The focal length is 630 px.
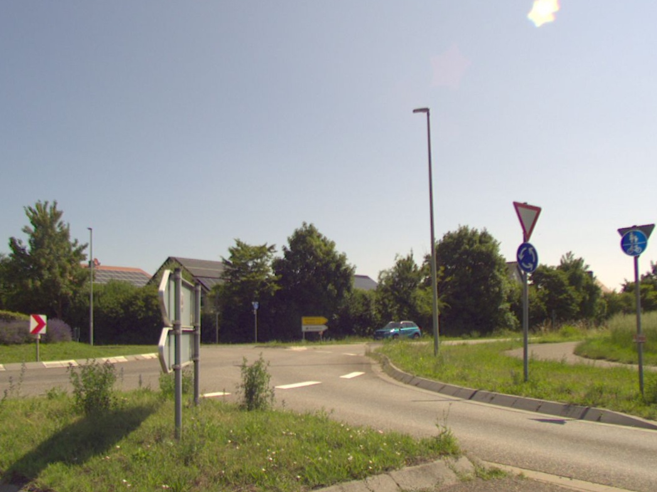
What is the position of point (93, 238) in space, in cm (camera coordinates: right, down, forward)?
(-1588, -52, 4144)

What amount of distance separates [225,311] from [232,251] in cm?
526

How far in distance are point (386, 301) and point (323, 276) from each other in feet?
24.8

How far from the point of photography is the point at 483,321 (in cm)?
6458

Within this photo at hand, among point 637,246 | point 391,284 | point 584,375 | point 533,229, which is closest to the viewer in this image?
point 637,246

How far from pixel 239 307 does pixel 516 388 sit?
36755 mm

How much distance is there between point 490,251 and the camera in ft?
202

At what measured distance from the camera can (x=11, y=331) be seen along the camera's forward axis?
1847cm

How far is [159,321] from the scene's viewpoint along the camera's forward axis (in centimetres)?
4660

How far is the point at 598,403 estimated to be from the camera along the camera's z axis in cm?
969

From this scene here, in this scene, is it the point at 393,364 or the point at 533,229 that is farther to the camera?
the point at 393,364

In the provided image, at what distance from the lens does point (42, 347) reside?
1979cm

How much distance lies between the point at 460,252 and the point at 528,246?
49.9m

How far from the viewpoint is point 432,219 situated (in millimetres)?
20879

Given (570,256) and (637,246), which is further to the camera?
(570,256)

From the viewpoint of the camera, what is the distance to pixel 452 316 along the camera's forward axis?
198 ft

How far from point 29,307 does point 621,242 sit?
4634cm

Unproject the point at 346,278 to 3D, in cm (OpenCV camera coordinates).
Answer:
(138, 250, 4928)

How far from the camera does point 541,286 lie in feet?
239

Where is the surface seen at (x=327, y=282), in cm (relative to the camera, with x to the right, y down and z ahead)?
(-9, 279, 4903)

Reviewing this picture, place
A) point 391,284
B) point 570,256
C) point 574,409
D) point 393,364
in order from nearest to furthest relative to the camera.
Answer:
point 574,409 < point 393,364 < point 391,284 < point 570,256

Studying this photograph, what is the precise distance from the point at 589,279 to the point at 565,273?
15.7 ft
